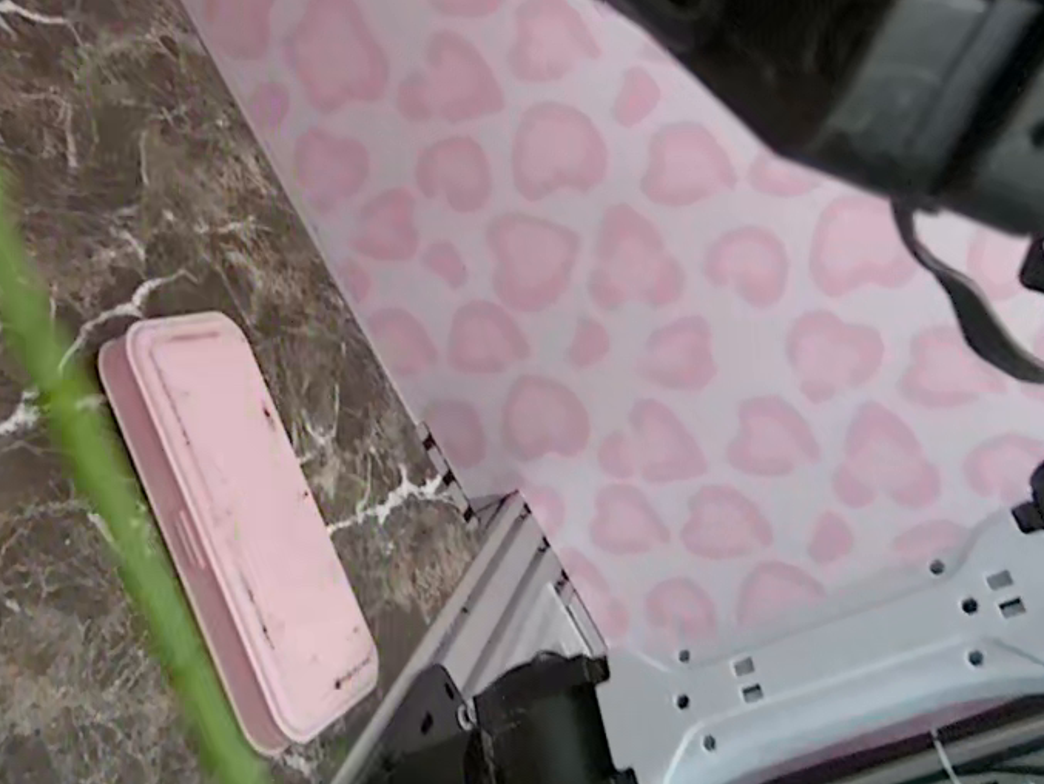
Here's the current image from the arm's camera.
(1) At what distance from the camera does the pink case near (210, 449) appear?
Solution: Estimated at 50.6 centimeters.
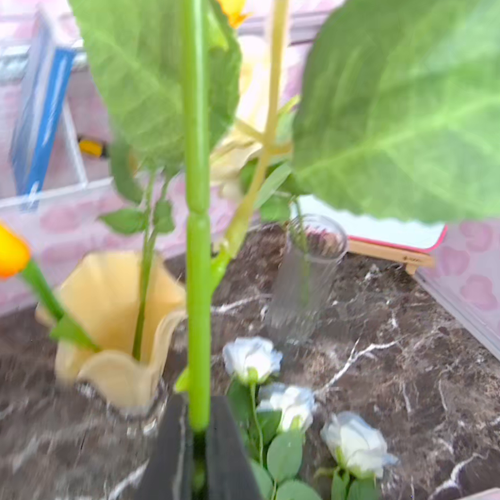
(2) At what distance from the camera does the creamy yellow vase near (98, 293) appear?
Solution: Estimated at 41.0 centimeters.
